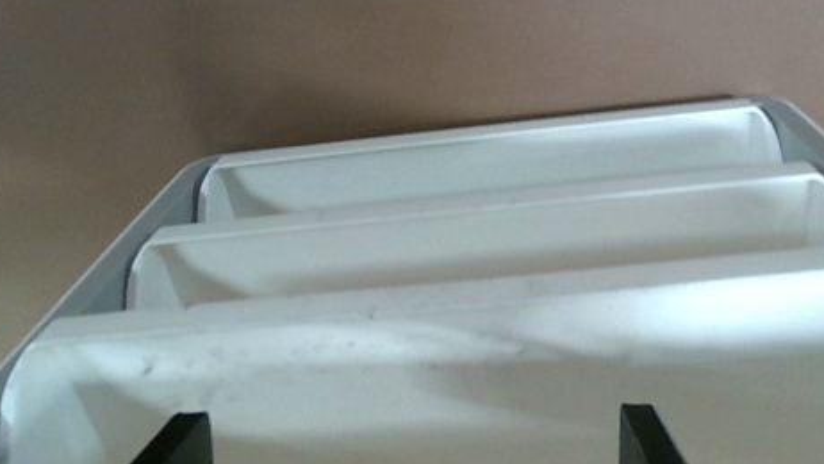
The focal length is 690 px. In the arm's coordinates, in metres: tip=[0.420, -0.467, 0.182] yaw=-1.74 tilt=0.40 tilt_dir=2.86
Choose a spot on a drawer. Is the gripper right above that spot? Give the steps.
Drawer: at (496, 341)
Spot straight below the gripper: (431, 333)
Error right in the picture ≈ 0.018 m
Error up in the picture ≈ -0.002 m
Picture right, in the arm's axes = (cos(yaw), sin(yaw)) = (cos(-1.74), sin(-1.74)) = (-0.168, -0.986)
Picture up, in the arm's axes = (-sin(yaw), cos(yaw)) = (0.986, -0.168)
Move = error right × picture right + error up × picture up = 0.018 × (-0.168, -0.986) + (-0.002) × (0.986, -0.168) = (-0.005, -0.017) m
Target = tip + move = (0.420, -0.467) + (-0.005, -0.017) = (0.415, -0.484) m
Distance to move = √((-0.005)² + (-0.017)²) = 0.018 m
Lined up (within 0.02 m)? 0.018 < 0.02, so yes
